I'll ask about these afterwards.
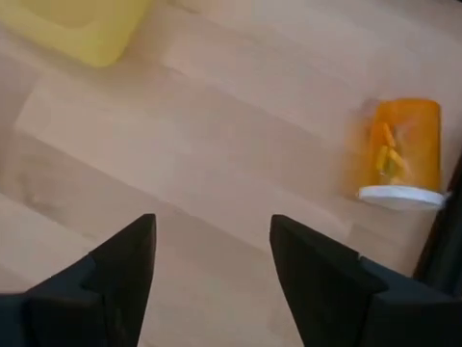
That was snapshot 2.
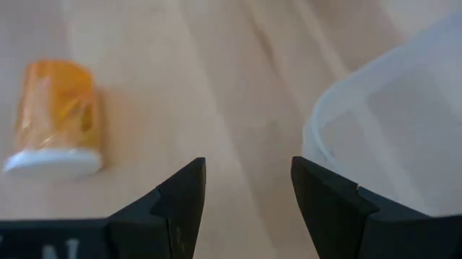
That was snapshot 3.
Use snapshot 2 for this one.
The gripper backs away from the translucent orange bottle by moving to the left.
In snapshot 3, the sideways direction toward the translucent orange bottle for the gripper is left.
